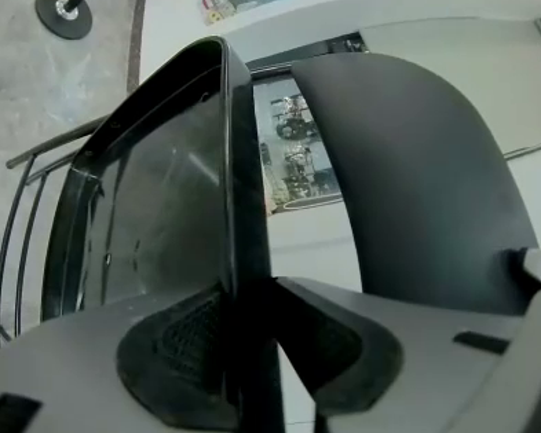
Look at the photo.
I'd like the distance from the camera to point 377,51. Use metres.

0.699 meters

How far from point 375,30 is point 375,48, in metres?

0.110 meters

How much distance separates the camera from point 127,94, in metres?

0.771 meters

